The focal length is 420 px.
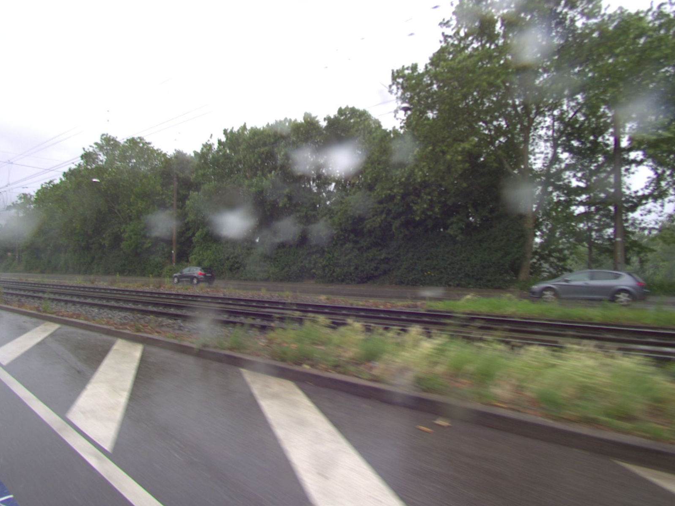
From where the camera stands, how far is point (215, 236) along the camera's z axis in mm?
42965

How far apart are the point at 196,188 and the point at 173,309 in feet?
134

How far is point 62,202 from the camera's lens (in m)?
56.4

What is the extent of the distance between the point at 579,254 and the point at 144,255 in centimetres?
4339

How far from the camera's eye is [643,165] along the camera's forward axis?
87.8ft

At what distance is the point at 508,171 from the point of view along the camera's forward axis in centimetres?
2574

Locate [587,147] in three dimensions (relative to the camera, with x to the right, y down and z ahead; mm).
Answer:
(14558, -6045, 25964)

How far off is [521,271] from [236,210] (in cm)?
2340

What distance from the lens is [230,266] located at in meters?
39.2

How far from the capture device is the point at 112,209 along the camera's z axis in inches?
2157

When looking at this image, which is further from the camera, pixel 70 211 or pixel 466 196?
pixel 70 211

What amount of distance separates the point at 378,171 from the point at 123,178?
3477 centimetres

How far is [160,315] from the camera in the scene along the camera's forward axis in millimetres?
11087

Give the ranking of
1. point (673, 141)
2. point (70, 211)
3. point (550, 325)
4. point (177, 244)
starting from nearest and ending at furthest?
point (550, 325), point (673, 141), point (177, 244), point (70, 211)

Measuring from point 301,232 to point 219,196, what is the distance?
16.4m

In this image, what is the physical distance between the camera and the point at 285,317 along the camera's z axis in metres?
10.5

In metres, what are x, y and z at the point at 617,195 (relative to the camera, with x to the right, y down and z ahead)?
(15.07, -3.03, 24.13)

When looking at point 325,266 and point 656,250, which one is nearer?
point 656,250

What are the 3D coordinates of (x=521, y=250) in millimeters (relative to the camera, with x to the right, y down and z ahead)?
(10565, -160, 25278)

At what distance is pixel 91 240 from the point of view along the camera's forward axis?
56890 mm

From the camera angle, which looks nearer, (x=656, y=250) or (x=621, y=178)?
(x=621, y=178)

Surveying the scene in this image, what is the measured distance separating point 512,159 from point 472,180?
6.04 metres

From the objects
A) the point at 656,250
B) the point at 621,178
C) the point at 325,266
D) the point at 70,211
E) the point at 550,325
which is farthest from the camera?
the point at 70,211
